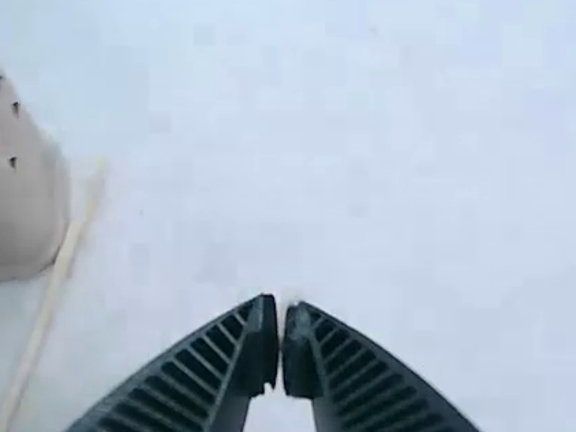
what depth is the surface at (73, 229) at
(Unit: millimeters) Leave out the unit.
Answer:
275
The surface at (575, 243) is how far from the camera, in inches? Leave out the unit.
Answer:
10.2
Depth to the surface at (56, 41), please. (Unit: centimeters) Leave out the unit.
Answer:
33.3
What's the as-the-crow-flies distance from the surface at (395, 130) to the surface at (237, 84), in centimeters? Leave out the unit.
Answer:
8.3
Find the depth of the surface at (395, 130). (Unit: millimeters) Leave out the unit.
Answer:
292
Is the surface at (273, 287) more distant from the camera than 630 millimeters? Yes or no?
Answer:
No
